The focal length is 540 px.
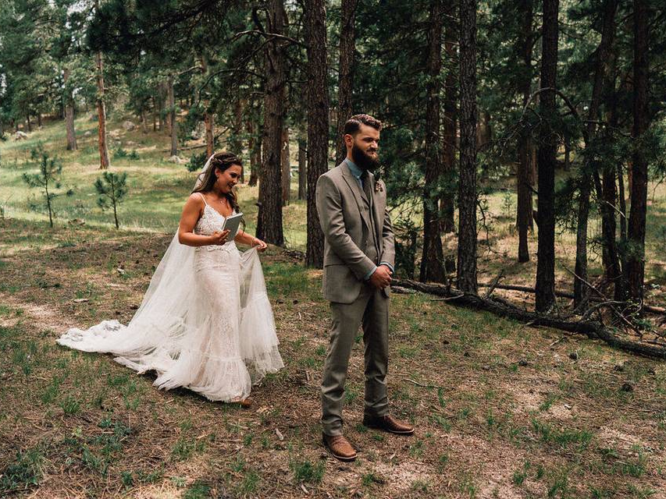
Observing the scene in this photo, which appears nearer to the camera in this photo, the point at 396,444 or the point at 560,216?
the point at 396,444

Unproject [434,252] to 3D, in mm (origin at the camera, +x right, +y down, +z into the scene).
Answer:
(2861, 76, 15411)

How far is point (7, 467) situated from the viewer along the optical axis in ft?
12.7

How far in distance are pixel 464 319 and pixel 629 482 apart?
463 cm

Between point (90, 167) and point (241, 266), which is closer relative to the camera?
point (241, 266)

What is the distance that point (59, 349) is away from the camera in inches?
242

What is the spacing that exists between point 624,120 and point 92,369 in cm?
1455

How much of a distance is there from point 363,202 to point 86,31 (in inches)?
355

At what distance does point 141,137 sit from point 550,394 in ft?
171

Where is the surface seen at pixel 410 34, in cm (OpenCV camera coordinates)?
(214, -597, 1514)

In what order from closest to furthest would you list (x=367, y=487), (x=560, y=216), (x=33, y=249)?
(x=367, y=487) < (x=560, y=216) < (x=33, y=249)

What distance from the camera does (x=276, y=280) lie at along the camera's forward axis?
10503 millimetres

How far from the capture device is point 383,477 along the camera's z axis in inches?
169

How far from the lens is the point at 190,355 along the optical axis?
5428mm

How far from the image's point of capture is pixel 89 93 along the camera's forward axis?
3689 cm

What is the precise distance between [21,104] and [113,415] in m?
40.6

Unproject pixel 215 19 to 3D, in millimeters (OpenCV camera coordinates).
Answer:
(-2683, -5283, 12444)

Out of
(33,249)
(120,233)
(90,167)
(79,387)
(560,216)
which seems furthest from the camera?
(90,167)

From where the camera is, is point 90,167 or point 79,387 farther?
point 90,167

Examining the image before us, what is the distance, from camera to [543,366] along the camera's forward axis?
23.7 ft

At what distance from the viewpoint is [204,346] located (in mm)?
5438

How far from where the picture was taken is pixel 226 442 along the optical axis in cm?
461

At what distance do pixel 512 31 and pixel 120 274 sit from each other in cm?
1257
